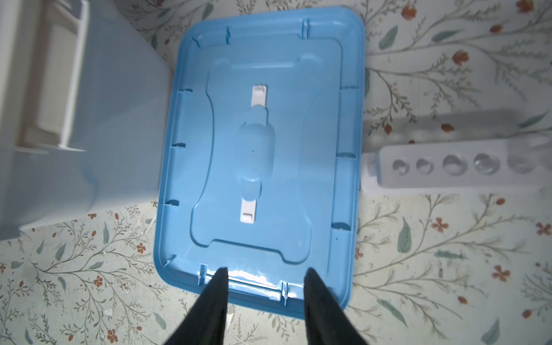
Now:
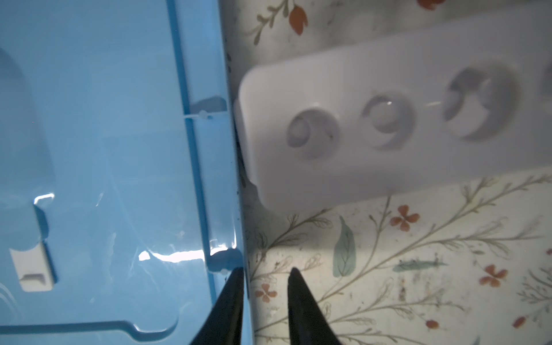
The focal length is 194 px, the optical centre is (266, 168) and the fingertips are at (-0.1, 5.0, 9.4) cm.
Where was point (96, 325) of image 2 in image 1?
[266, 248]
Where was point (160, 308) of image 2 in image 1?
[300, 247]
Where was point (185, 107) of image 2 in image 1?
[336, 153]
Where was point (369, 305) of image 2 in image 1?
[419, 276]
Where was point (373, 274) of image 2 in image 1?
[422, 255]
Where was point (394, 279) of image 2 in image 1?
[435, 261]
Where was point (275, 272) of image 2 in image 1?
[364, 241]
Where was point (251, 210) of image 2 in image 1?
[356, 205]
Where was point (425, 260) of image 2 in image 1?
[454, 253]
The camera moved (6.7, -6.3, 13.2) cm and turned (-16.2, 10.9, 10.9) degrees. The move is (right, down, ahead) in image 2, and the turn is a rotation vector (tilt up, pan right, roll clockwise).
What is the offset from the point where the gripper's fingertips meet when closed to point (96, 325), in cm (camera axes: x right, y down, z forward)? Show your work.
Match in image 1: (266, 248)
Lens distortion: small
Without the rotation = (266, 248) rotated by (16.2, -10.9, -10.9) degrees = (239, 192)
Parallax in x = 239 - 96 = 143 px
Pixels from centre = 239 - 266 = -27 px
Depth = (focal length * move right - pixels from centre * move ahead) / parallax = (194 * 6.7 - (-27) * 13.2) / 143 = (1299.8 - (-356.4)) / 143 = 1656.2 / 143 = 11.6 cm
Right of the camera ~ -10.2 cm
Down from the camera ~ 8.8 cm
From the fingertips = (right, down, depth) - fingertips = (-10.2, 8.8, 11.6) - (-0.1, 5.0, 9.4) = (-10.1, 3.8, 2.2) cm
If I closed now, would that point be between the fingertips? no
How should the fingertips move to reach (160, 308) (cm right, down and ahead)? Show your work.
Match in image 1: (300, 247)
Lens distortion: small
Without the rotation = (300, 247) rotated by (16.2, -10.9, -10.9) degrees = (270, 184)
Parallax in y = 184 - 308 = -124 px
Pixels from centre = 184 - 168 = 16 px
Depth = (focal length * move down - pixels from centre * move ahead) / parallax = (194 * (-6.3) - 16 * 13.2) / (-124) = (-1222.2 - 211.2) / (-124) = -1433.4 / (-124) = 11.6 cm
Right of the camera ~ -6.3 cm
Down from the camera ~ 7.9 cm
From the fingertips = (right, down, depth) - fingertips = (-6.3, 7.9, 11.6) - (-0.1, 5.0, 9.4) = (-6.2, 2.9, 2.2) cm
If I closed now, would that point be between the fingertips? no
